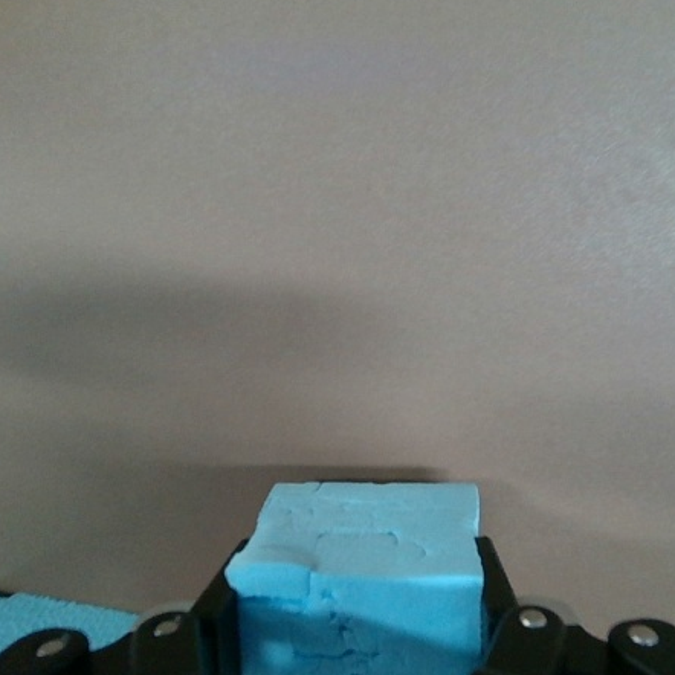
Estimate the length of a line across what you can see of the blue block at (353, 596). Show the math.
True size ~ 5.3 cm
Opposite edges: (240, 596), (480, 596)
Size in the image = 480 - 240 = 240 px
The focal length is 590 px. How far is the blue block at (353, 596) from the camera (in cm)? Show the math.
Depth = focal length * true size / size in the image = 590 * 5.3 / 240 = 13.0 cm
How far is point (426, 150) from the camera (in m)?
0.186
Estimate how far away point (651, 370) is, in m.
0.193
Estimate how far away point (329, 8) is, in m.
0.181
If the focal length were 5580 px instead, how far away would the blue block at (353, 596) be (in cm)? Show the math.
Depth = focal length * true size / size in the image = 5580 * 5.3 / 240 = 123.2 cm
